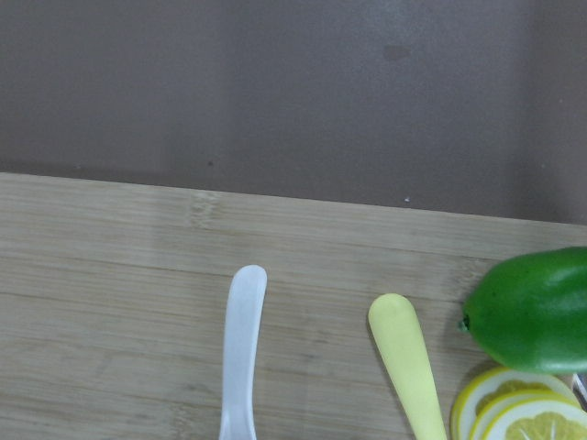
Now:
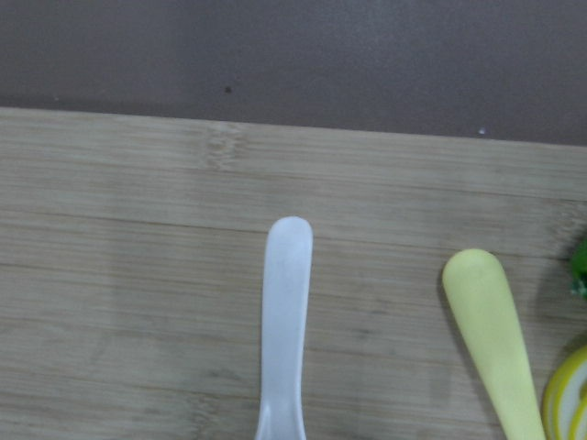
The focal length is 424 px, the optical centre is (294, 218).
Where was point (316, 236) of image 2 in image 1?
[273, 281]
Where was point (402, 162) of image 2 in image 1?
[339, 225]
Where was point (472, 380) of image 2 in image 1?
[394, 398]
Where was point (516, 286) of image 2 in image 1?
[428, 323]
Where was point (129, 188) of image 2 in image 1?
[131, 240]
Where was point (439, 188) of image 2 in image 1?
[367, 245]
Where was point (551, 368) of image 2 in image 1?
[456, 389]
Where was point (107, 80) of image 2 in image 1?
[118, 153]
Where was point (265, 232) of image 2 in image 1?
[231, 276]
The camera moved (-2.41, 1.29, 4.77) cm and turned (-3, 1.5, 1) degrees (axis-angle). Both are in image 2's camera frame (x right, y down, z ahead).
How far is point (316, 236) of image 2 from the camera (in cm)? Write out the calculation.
Same point in image 1: (273, 281)
Lens distortion: small
Corrected for the turn = (273, 281) rotated by (3, -1.5, -1) degrees = (263, 259)
Disparity in x = 263 - 316 = -53 px
Pixels from centre = 263 - 294 = -31 px
Depth = (focal length · move right - pixels from centre · move ahead) / disparity = (424 · (-2.41) - (-31) · 4.77) / (-53) = (-1021.84 - (-147.87)) / (-53) = -873.97 / (-53) = 16.5 cm
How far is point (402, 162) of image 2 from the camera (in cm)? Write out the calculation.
Same point in image 1: (339, 225)
Lens distortion: small
Corrected for the turn = (339, 225) rotated by (3, -1.5, -1) degrees = (328, 202)
Disparity in x = 328 - 402 = -74 px
Pixels from centre = 328 - 294 = 34 px
Depth = (focal length · move right - pixels from centre · move ahead) / disparity = (424 · (-2.41) - 34 · 4.77) / (-74) = (-1021.84 - 162.18) / (-74) = -1184.02 / (-74) = 16.0 cm
